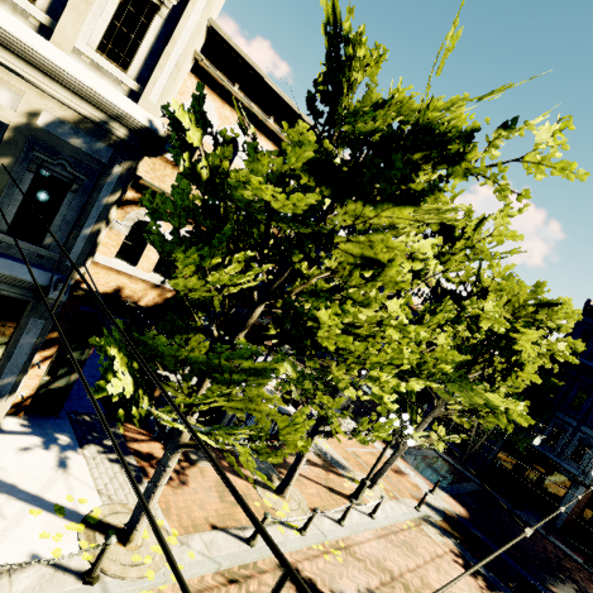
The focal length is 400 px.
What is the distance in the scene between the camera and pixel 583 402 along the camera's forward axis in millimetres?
27488

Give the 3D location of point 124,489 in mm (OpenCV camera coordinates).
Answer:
(-3888, 4389, 9057)

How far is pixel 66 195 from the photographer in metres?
8.09

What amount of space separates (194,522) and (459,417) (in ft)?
34.0

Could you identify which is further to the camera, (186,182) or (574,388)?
(574,388)

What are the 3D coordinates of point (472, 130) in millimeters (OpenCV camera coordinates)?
(2338, -2194, 5431)

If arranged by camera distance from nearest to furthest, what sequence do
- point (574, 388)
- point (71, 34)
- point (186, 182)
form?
point (186, 182) → point (71, 34) → point (574, 388)

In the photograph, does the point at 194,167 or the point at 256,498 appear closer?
the point at 194,167

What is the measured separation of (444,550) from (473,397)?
6.04 meters

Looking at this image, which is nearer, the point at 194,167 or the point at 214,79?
the point at 194,167

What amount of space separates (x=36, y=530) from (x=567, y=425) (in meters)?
31.2

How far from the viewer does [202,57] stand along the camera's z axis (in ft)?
28.1

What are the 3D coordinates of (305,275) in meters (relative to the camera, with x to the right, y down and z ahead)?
(0.19, -0.45, 8.65)

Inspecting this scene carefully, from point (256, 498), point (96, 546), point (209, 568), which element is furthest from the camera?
point (256, 498)

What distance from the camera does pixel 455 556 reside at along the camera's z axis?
48.3 feet

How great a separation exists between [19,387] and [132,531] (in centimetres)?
421

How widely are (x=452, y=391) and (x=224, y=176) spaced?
37.1ft

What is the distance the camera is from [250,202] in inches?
205

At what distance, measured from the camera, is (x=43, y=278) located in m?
8.09

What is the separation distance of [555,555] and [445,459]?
7574mm

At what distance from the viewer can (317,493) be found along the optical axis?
13541mm

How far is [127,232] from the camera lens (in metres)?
9.35

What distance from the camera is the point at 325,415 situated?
10972mm
